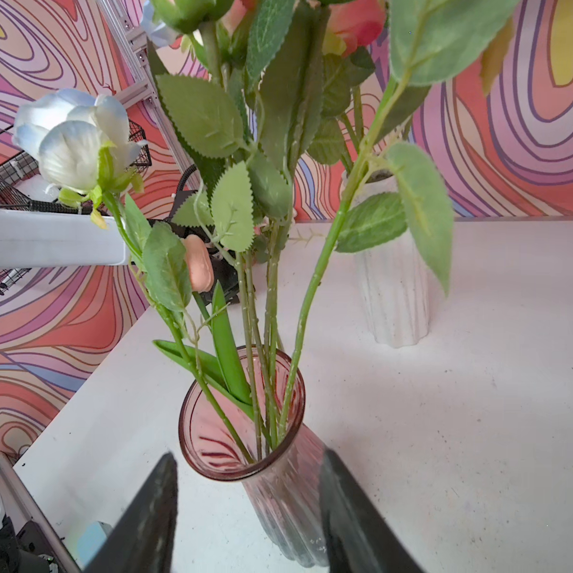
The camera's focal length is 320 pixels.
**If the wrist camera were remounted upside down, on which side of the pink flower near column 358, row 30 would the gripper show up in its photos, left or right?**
right

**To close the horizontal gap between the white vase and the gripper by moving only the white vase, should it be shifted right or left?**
left

